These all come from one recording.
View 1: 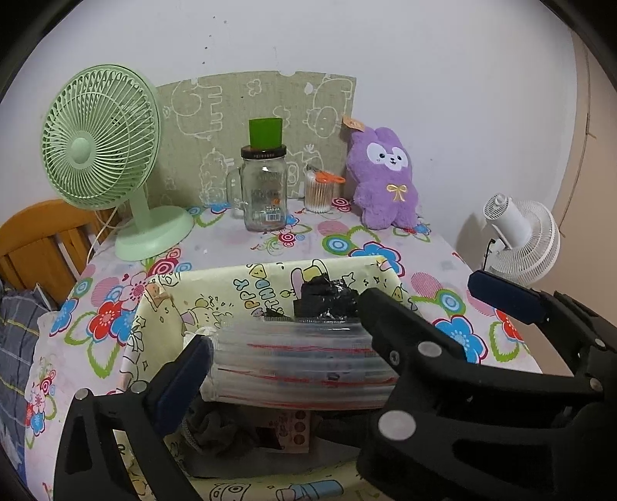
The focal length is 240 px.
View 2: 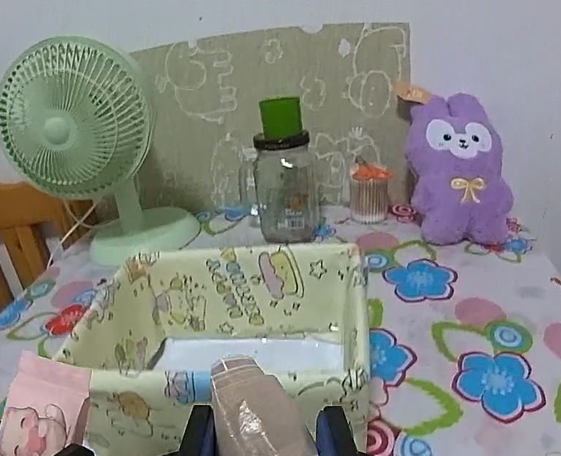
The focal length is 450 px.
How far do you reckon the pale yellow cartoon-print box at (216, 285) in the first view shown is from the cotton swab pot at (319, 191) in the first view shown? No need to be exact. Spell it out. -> Thirty-two centimetres.
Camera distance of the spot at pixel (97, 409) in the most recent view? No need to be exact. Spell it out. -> Twenty-five centimetres.
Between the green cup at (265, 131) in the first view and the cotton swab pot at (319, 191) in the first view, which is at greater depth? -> The cotton swab pot.
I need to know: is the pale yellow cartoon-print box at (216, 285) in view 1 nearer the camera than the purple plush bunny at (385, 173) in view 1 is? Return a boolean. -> True
